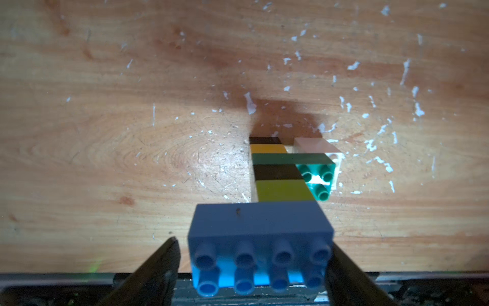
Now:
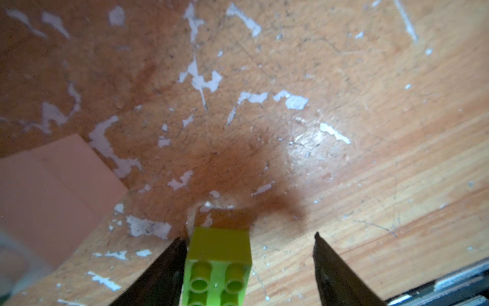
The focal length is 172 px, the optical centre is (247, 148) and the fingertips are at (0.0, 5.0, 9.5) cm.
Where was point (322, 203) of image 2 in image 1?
[369, 210]
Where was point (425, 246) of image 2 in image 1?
[388, 252]
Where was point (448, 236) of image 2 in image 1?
[398, 252]
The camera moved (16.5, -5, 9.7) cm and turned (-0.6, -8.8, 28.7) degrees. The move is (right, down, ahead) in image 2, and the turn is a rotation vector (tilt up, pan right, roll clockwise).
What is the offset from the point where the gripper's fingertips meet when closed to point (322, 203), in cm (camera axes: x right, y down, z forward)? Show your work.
Same point in image 1: (369, 210)
Lens distortion: small
Without the rotation = (369, 210) rotated by (0.6, 8.8, -28.7) degrees = (430, 134)
Disparity in x = 430 - 322 = 108 px
Pixels from centre = 430 - 247 = 183 px
Depth = (focal length * move right - pixels from centre * move ahead) / disparity = (172 * 16.5 - 183 * 9.7) / 108 = (2838 - 1775.1) / 108 = 1062.9 / 108 = 9.8 cm
Right of the camera: about 4.3 cm
Down from the camera: about 2.9 cm
Offset = (right, down, depth) - fingertips = (4.3, 2.9, 9.8) - (0.0, 5.0, 9.5) = (4.3, -2.1, 0.3) cm
Between the fingers? maybe
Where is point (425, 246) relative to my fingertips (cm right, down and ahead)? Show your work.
Same point in image 1: (388, 252)
Lens distortion: small, but non-square pixels can throw off triangulation
Depth: about 12.0 cm
Right of the camera: about 12.5 cm
Down from the camera: about 6.5 cm
Offset = (right, down, depth) - fingertips = (12.5, 6.5, 12.0) - (0.0, 5.0, 9.5) = (12.5, 1.5, 2.5) cm
Between the fingers? no
